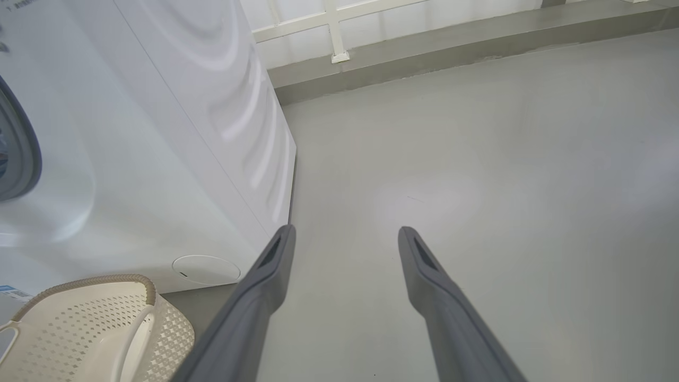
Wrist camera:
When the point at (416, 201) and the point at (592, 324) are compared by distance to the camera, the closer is the point at (592, 324).
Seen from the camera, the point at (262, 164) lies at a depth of 0.383 m.
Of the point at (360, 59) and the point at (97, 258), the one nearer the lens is the point at (97, 258).
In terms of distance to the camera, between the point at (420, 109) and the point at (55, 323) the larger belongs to the point at (420, 109).
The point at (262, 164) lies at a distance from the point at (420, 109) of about 0.400 m.
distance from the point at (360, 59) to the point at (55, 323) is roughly 0.801 m
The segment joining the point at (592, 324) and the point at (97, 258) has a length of 0.600 m.
